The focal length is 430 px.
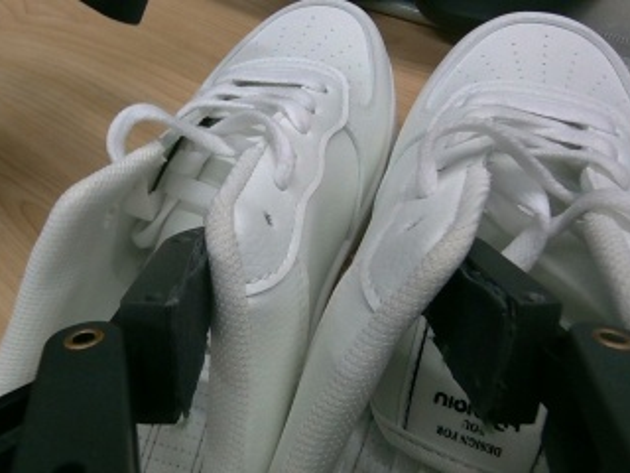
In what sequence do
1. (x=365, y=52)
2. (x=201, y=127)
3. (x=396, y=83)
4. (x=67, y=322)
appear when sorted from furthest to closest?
(x=396, y=83)
(x=365, y=52)
(x=201, y=127)
(x=67, y=322)

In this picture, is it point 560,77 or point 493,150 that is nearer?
point 493,150

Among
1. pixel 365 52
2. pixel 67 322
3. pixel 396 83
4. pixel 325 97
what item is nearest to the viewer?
pixel 67 322

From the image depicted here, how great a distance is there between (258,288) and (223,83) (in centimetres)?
10.3

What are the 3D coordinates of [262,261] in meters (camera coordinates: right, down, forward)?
(-0.011, 0.005, 0.088)

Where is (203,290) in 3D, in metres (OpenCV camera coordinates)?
(-0.022, 0.011, 0.084)

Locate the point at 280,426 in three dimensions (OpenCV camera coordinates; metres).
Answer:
(-0.007, 0.039, 0.088)

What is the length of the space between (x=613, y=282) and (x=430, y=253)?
0.127 ft

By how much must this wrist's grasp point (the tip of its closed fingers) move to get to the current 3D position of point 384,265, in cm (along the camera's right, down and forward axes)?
(1.4, -0.1, -2.3)

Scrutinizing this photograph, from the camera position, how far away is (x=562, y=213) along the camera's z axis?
0.103 meters

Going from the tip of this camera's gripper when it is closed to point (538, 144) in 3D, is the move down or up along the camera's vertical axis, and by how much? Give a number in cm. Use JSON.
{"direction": "up", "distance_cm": 3.0}

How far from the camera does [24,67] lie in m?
0.299

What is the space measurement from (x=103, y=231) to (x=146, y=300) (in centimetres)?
5.8

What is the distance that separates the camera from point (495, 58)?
0.579ft

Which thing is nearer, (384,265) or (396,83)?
(384,265)

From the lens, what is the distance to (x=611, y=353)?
0.066 meters

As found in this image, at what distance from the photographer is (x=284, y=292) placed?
89mm

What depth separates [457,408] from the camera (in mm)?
100

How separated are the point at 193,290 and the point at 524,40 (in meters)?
0.176

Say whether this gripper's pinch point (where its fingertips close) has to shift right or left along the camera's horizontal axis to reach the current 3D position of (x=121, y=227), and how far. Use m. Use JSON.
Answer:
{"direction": "left", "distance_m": 0.058}

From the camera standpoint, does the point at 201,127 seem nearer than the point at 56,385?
No

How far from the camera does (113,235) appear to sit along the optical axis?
0.120 m

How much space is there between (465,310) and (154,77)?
0.268 meters

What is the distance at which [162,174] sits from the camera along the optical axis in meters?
0.115

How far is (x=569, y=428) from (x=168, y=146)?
0.315ft

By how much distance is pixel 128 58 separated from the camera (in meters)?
0.294

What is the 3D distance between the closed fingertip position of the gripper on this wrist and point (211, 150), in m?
0.041
